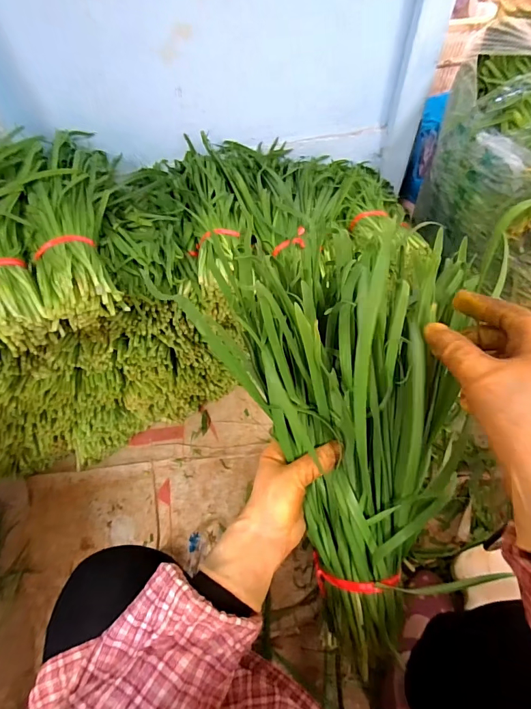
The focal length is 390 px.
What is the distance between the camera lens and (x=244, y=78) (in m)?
0.76

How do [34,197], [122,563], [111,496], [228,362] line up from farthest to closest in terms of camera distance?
1. [111,496]
2. [34,197]
3. [122,563]
4. [228,362]

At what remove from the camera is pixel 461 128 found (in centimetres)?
71.4

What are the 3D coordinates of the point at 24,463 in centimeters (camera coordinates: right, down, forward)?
(-50.4, 22.8, 80.9)

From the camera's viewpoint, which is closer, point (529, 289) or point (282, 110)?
point (529, 289)

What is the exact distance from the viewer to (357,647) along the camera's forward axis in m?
0.39

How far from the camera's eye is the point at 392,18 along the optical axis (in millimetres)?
726

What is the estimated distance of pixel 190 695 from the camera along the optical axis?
11.48 inches

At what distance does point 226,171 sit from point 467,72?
0.49m

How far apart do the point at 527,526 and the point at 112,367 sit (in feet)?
2.27

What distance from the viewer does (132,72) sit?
729mm

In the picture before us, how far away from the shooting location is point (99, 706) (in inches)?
10.60

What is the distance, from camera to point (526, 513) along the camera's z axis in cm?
23.9

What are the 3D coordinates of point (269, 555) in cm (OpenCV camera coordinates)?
(0.4, 17.9, 34.4)

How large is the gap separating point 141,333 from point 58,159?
0.33 meters

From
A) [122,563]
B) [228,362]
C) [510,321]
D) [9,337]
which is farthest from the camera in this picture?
[9,337]

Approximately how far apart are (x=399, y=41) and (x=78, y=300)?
2.595 ft

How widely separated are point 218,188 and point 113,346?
36.4cm

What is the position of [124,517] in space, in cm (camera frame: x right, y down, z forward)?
(-29.1, 33.6, 79.6)

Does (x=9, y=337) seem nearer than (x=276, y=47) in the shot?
Yes

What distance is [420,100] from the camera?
2.691 feet

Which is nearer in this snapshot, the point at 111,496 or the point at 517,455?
the point at 517,455

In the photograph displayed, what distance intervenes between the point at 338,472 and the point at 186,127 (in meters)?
0.78
